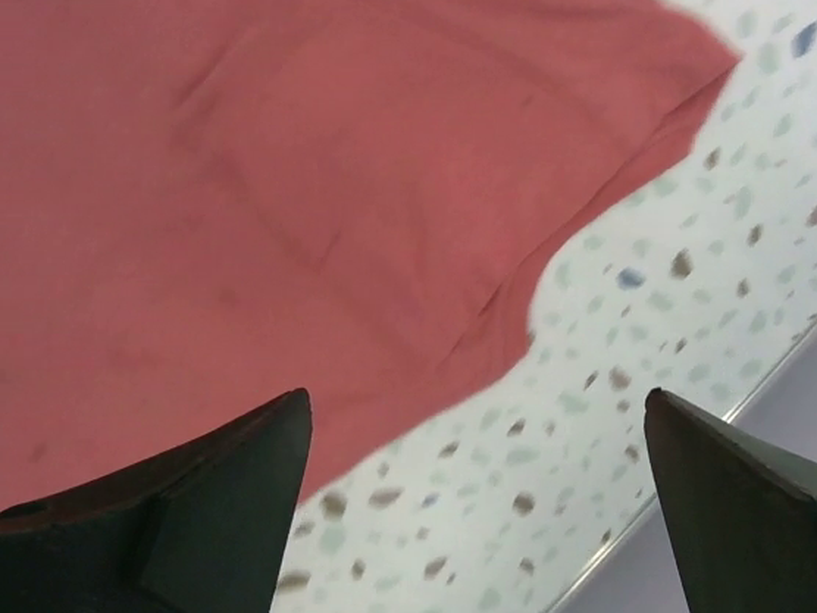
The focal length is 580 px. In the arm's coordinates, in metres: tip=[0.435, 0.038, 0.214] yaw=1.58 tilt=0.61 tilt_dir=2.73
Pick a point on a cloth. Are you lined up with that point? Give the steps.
Cloth: at (282, 178)
Where the gripper would land if it went straight down: (384, 254)
Gap right in the image ≈ -0.052 m
Gap up in the image ≈ 0.043 m
Image right, in the arm's axes = (cos(yaw), sin(yaw)) = (cos(1.58), sin(1.58)) = (-0.009, 1.000)
Image up, in the arm's axes = (-sin(yaw), cos(yaw)) = (-1.000, -0.009)
Move = gap right × image right + gap up × image up = -0.052 × (-0.009, 1.000) + 0.043 × (-1.000, -0.009) = (-0.043, -0.052) m
New position = tip + move = (0.435, 0.038) + (-0.043, -0.052) = (0.392, -0.014) m
Length of the move = √((-0.043)² + (-0.052)²) = 0.067 m
Lined up (within 0.02 m)? 0.067 ≥ 0.02, so no
